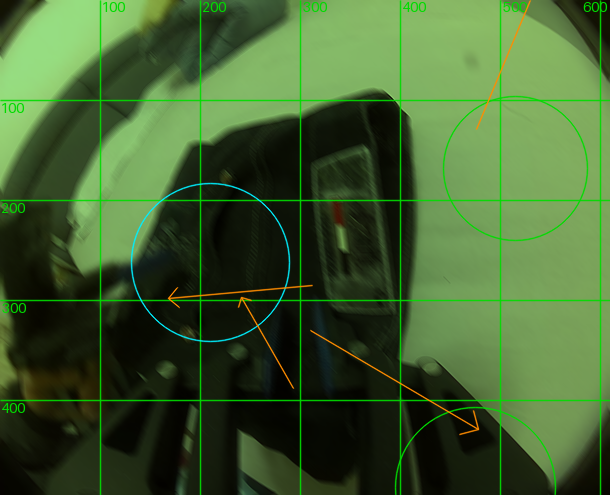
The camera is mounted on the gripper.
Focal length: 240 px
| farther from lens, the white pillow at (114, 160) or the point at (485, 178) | The white pillow at (114, 160) |
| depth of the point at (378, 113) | 139 millimeters |
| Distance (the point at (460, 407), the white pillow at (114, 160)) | 1265 millimeters |
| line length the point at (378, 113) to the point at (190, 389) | 186 millimeters |
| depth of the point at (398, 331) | 111 millimeters |
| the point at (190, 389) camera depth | 61 millimeters |
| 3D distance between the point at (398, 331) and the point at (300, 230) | 87 millimeters |
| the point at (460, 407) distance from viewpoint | 49 millimeters |
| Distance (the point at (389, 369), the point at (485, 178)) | 146 millimeters |
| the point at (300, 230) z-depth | 154 millimeters |
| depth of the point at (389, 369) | 66 millimeters |
